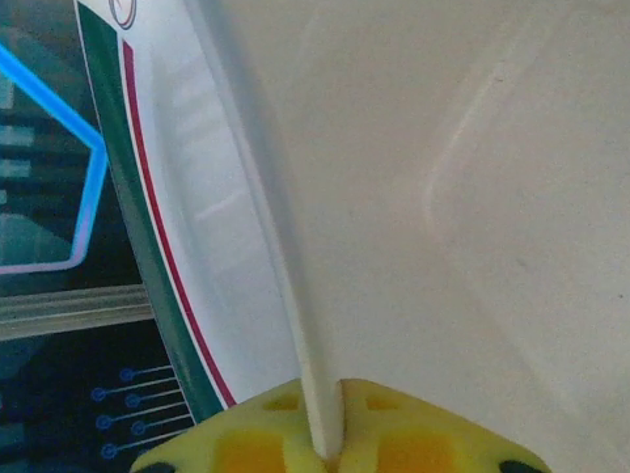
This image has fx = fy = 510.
How distant is the surface at (x=143, y=315) from the surface at (x=373, y=397)? (in cm) Reply in plain English.
Roughly 71.5 cm in a straight line.
Give me the depth of the surface at (x=373, y=397). (in cm) Reply in plain English.
The camera is 8.3 cm from the surface at (x=373, y=397).
Which is further off, the surface at (x=402, y=269) or the surface at (x=616, y=380)? Reply in plain English.
That's the surface at (x=402, y=269).
the depth at the surface at (x=143, y=315)? (in cm) Reply in plain English.
Estimated at 74.6 cm.
what depth is the surface at (x=190, y=176) at
(in cm) Reply in plain English.
It's 16.6 cm away.
